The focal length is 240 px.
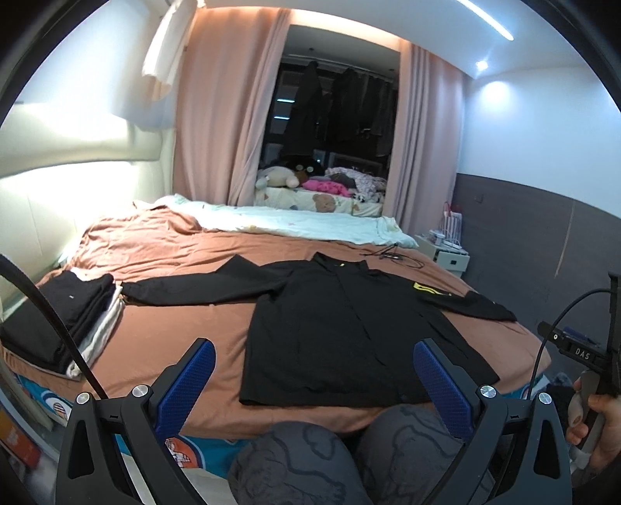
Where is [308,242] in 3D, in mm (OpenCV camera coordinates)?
(-18, -131, 1263)

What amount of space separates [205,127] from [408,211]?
1822mm

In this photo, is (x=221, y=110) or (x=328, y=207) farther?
(x=328, y=207)

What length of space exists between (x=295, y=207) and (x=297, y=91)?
1170mm

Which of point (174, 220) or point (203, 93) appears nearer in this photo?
point (174, 220)

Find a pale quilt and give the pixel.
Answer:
(294, 223)

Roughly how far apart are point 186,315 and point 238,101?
1671mm

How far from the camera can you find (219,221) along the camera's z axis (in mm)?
1234

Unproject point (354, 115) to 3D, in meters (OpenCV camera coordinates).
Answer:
(0.414, -1.487, 1.973)

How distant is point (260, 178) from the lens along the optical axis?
1.808 metres

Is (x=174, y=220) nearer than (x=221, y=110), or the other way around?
(x=174, y=220)

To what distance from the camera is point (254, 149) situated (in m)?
1.630

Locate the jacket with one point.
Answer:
(340, 329)

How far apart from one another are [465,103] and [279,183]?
2.081 m

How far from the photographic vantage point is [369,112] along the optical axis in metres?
1.972

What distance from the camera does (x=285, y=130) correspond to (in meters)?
1.964

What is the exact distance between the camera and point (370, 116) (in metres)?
1.988

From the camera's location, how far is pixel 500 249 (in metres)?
1.450

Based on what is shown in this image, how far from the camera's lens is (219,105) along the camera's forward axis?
1.415 meters
